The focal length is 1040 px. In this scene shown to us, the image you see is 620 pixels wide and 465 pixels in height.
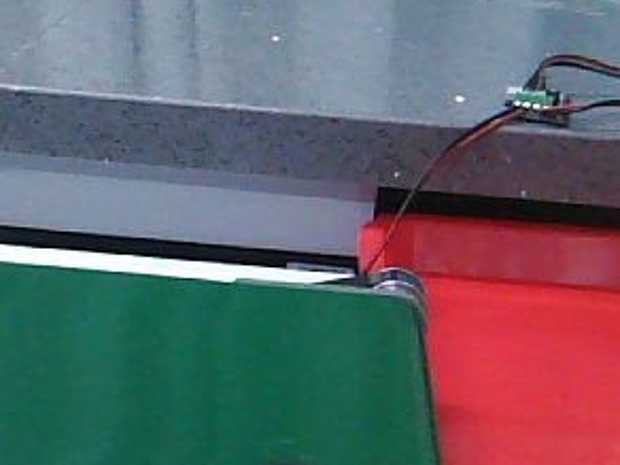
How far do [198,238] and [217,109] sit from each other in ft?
0.281

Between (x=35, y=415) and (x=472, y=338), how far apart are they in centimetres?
27.3

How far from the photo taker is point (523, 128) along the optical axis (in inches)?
22.12

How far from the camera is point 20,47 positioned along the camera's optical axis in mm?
641

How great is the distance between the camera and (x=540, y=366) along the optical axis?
1.701ft

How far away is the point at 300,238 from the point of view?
0.607m

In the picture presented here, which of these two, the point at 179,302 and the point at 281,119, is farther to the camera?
the point at 281,119

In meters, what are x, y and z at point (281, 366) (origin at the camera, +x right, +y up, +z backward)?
(-0.010, -0.047, -0.369)

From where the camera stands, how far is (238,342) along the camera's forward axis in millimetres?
382

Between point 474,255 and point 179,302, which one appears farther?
point 474,255

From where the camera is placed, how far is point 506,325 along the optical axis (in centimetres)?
55.6

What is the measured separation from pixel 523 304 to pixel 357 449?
0.902ft

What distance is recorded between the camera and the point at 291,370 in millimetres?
366

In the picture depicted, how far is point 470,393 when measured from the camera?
0.489m

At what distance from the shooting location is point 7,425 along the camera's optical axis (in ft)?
1.055

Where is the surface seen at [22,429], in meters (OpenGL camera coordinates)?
(-0.090, -0.062, -0.320)

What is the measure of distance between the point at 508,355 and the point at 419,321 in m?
0.134

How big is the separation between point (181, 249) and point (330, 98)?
0.407 feet

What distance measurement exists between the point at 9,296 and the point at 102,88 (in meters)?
0.206

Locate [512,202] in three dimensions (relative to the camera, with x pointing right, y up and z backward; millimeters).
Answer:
(113, 16, -595)
